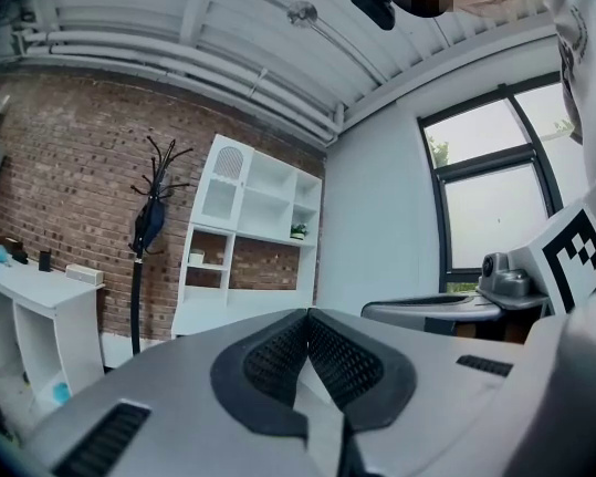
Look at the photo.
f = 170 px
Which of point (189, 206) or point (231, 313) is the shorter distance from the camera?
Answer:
point (231, 313)
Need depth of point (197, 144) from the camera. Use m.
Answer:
1.25
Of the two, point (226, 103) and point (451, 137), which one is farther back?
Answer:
point (226, 103)
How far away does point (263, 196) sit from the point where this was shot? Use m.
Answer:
1.33
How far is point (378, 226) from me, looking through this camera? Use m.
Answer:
1.41
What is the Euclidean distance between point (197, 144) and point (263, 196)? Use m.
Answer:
0.79
